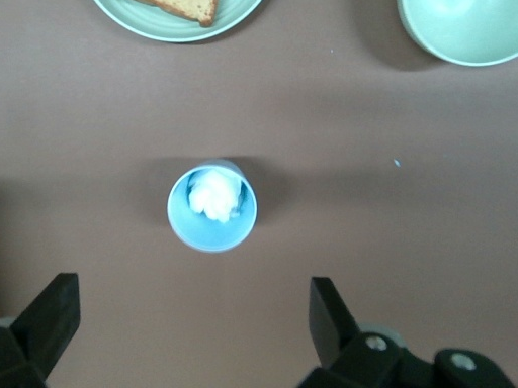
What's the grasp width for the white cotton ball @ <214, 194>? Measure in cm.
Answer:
It measures about 4.8 cm.
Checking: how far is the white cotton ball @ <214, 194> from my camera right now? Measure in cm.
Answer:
Depth: 38.2 cm.
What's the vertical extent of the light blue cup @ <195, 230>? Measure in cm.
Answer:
I'd say 7.4 cm.
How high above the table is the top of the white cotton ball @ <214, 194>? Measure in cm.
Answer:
Its top is 4.0 cm up.
